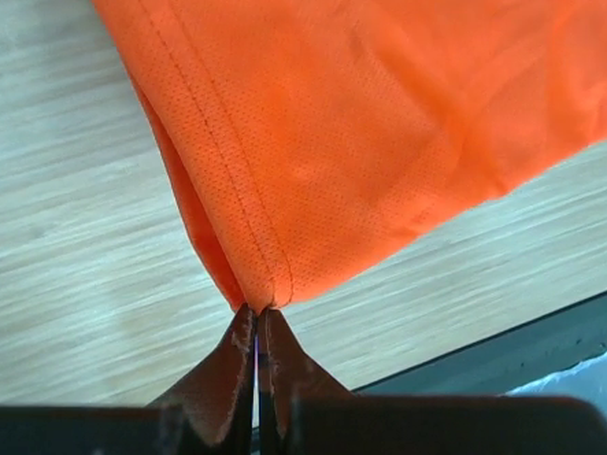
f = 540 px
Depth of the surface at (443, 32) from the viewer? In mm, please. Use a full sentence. By my estimate, the surface at (443, 32) is 198 millimeters from the camera.
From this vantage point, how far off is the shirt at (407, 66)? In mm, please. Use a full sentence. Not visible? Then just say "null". By my estimate, the shirt at (407, 66) is 199 millimeters from the camera.
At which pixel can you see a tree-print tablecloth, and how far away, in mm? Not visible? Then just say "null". null
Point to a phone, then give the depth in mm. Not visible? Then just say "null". null
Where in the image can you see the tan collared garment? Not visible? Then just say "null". null
